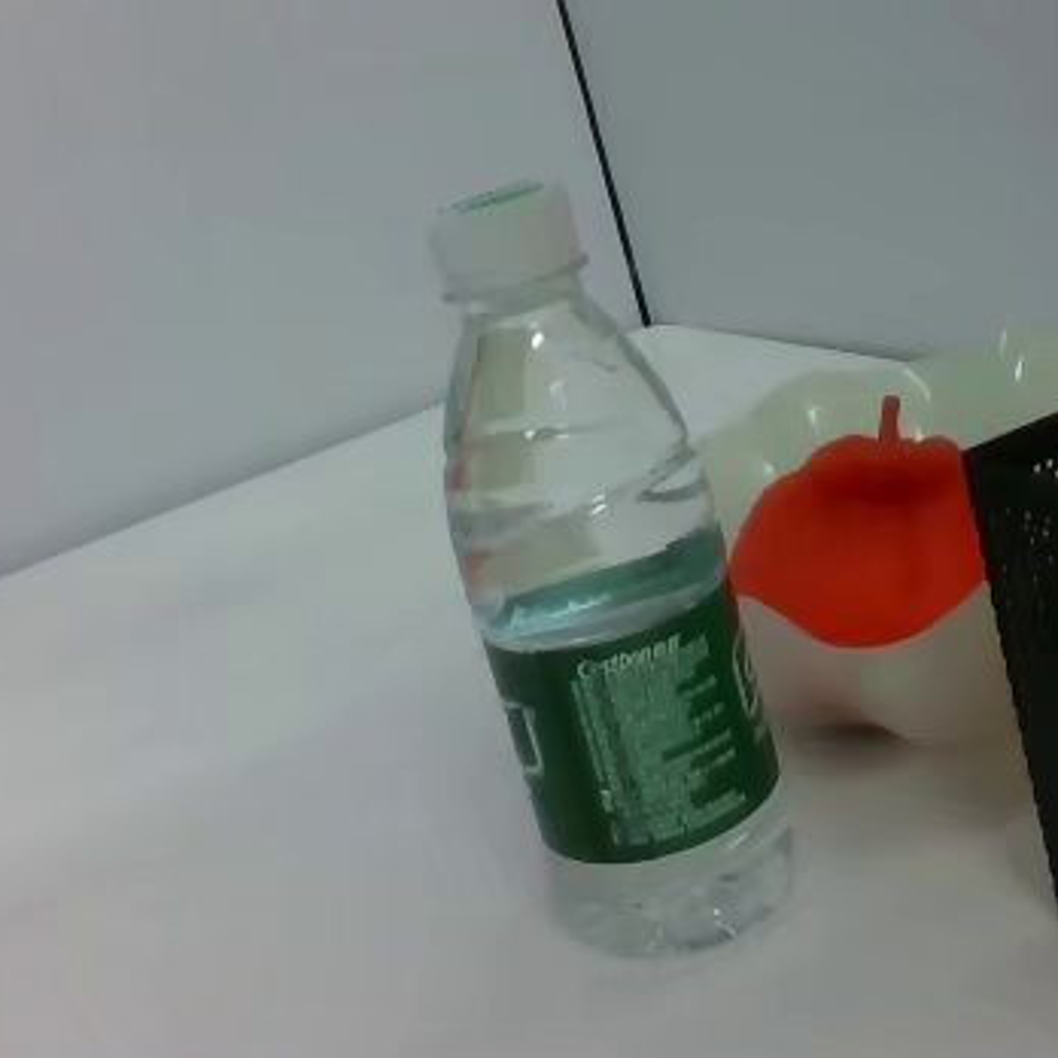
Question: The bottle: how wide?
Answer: 5.7 centimeters

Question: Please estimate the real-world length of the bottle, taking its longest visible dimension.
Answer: 17.8 centimeters

